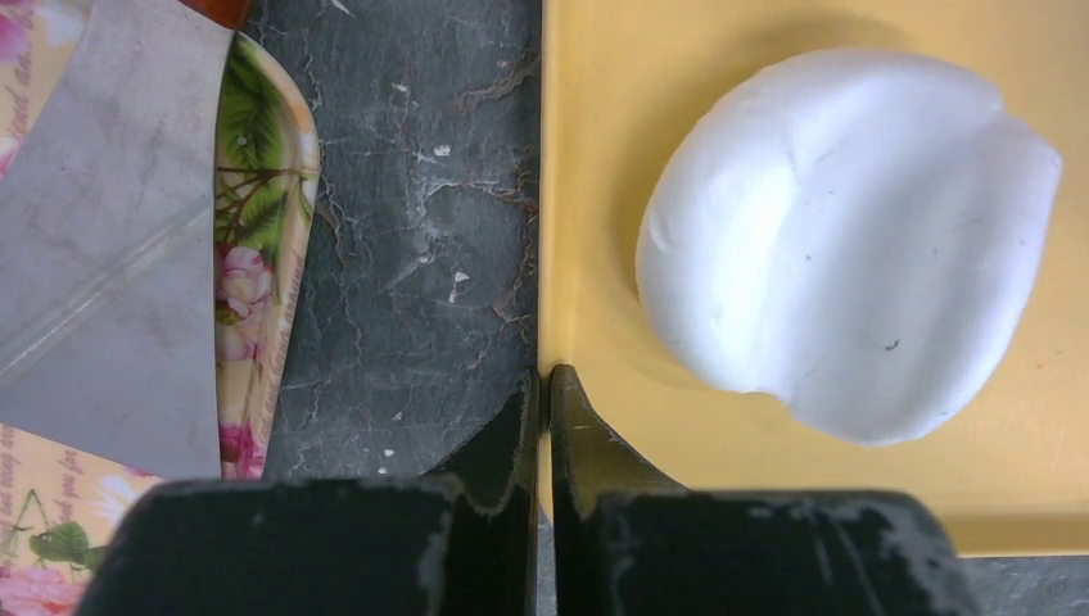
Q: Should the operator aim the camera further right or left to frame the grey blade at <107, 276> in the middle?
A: Left
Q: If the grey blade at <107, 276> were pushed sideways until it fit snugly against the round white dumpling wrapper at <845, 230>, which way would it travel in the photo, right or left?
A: Right
